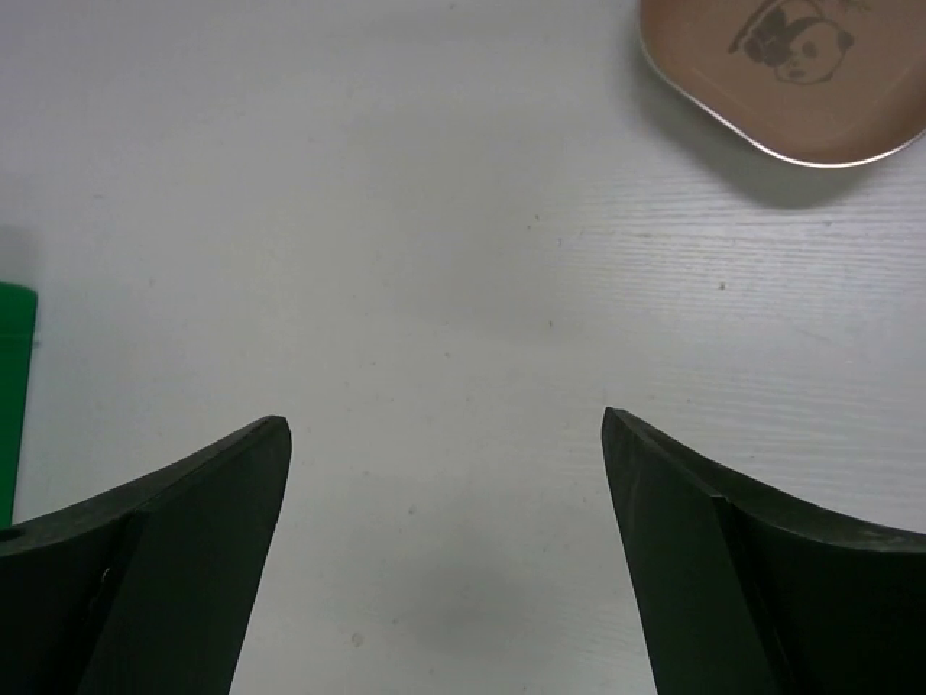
Euclidean distance, fingertips → the tan-pink plate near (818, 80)?

0.257 meters

